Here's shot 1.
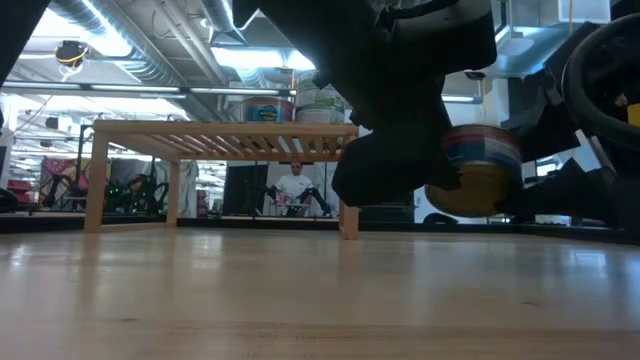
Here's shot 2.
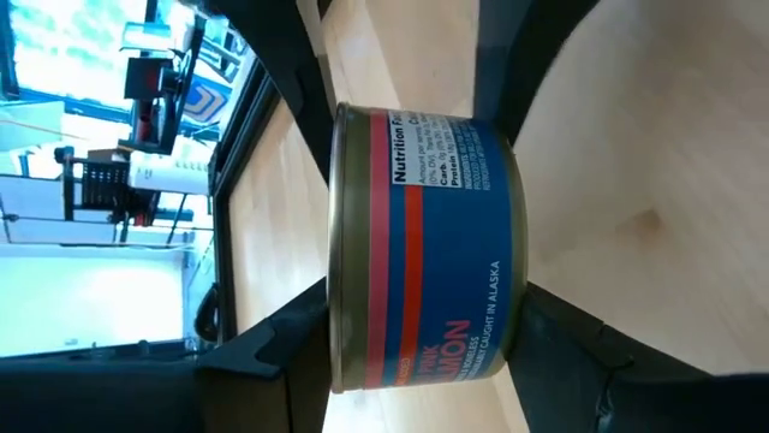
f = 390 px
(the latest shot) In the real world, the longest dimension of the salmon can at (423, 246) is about 6 centimeters.
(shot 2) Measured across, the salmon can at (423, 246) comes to 4 centimeters.
